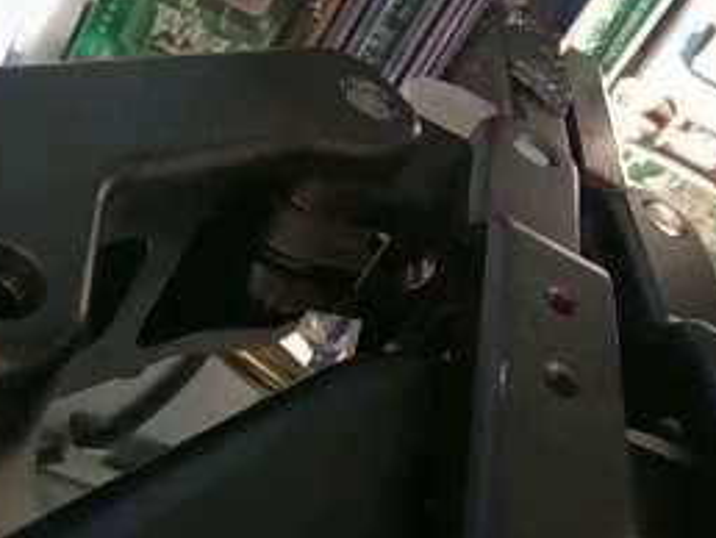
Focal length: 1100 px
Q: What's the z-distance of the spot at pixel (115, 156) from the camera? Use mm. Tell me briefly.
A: The spot at pixel (115, 156) sits 88 millimeters from the camera.
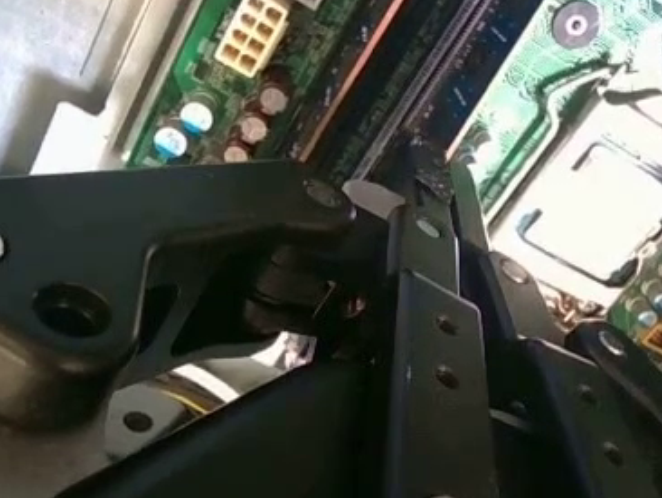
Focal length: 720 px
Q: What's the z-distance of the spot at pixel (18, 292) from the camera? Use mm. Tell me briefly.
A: The spot at pixel (18, 292) sits 72 millimeters from the camera.
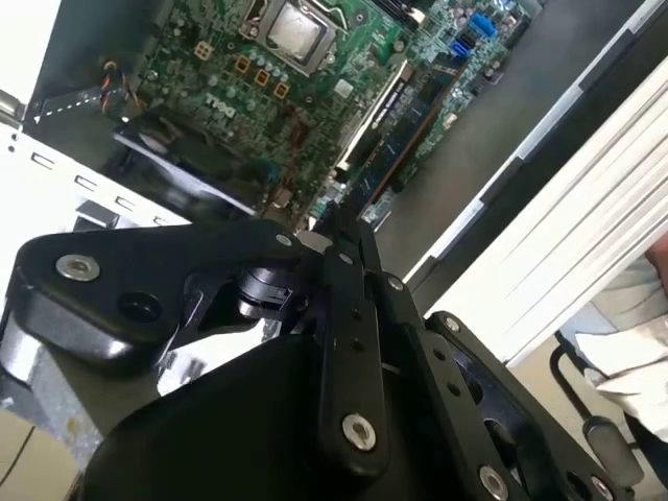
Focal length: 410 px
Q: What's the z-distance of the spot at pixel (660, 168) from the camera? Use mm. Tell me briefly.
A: The spot at pixel (660, 168) sits 420 millimeters from the camera.
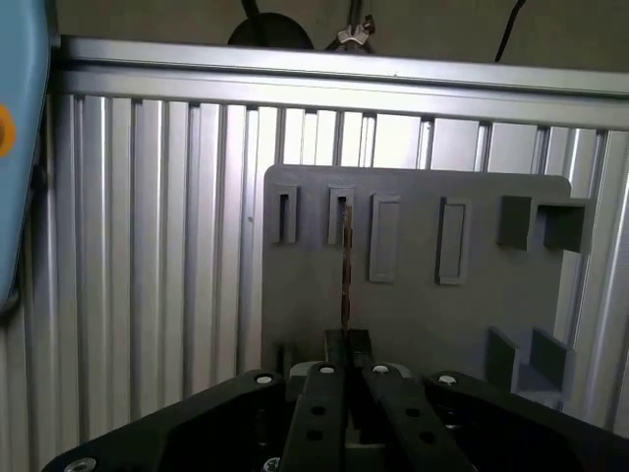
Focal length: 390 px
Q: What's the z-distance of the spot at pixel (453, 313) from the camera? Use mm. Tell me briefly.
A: The spot at pixel (453, 313) sits 272 millimeters from the camera.
